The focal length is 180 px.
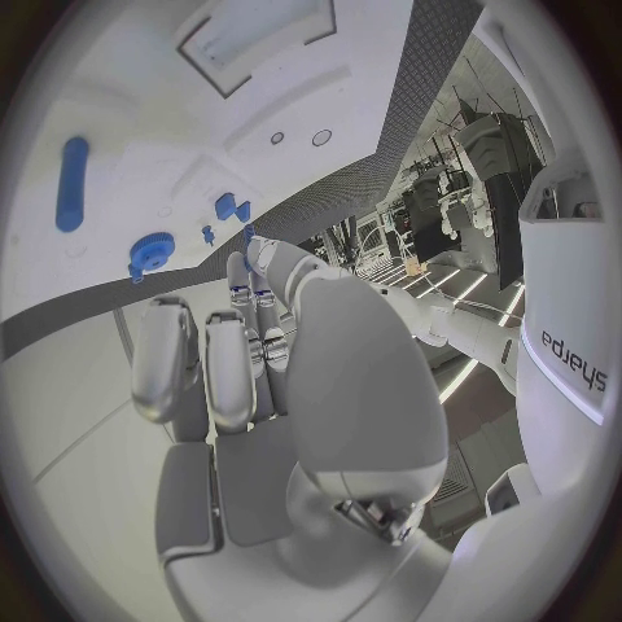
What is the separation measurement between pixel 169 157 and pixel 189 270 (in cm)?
28.1

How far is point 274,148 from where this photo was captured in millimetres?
137

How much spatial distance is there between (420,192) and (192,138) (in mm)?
2276

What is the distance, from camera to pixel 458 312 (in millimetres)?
351

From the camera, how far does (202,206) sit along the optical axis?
163 millimetres

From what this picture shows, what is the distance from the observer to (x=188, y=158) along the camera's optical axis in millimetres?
98

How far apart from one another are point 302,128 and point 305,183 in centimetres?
10.7

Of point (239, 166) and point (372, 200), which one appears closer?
point (239, 166)

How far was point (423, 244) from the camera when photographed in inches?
95.92

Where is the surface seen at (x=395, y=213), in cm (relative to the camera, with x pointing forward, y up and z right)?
(263.4, 137.3, 161.2)

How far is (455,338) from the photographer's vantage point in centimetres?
34.4

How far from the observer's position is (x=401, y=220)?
2633 mm

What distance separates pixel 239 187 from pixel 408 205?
2939mm

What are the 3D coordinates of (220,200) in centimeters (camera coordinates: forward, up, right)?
(16.4, 9.7, -9.3)

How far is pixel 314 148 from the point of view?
0.524 feet

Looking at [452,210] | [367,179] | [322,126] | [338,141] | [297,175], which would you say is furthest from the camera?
[452,210]

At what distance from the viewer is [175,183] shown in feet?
0.364

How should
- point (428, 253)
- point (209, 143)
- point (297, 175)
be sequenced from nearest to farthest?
point (209, 143), point (297, 175), point (428, 253)

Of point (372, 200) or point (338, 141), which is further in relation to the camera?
point (372, 200)

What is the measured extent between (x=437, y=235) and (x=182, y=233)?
3434 millimetres

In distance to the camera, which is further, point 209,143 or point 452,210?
point 452,210

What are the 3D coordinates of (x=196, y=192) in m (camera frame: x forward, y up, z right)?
(0.138, 0.094, -0.108)

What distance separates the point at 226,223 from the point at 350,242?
624mm
